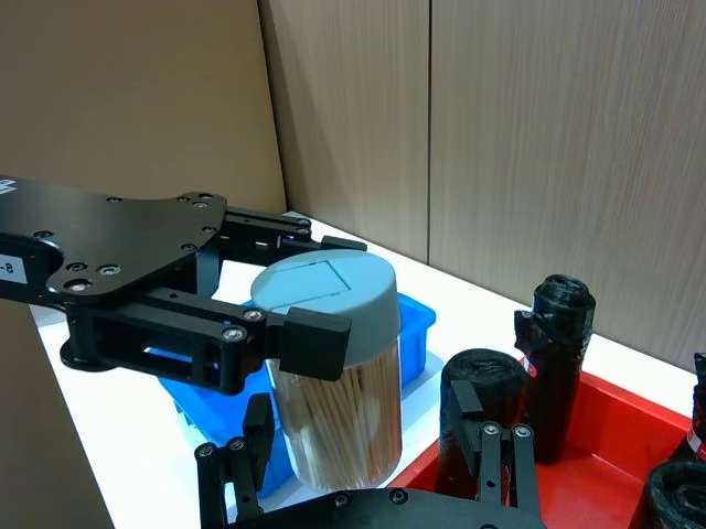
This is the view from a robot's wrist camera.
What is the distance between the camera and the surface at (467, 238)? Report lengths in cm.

approximately 60.8 cm

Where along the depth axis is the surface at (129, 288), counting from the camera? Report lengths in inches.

approximately 5.2 in

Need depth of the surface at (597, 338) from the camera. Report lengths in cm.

approximately 50.4 cm

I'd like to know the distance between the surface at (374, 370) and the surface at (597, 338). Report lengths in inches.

approximately 18.3 in

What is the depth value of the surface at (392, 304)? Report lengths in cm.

approximately 13.9 cm

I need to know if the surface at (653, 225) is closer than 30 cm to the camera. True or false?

false

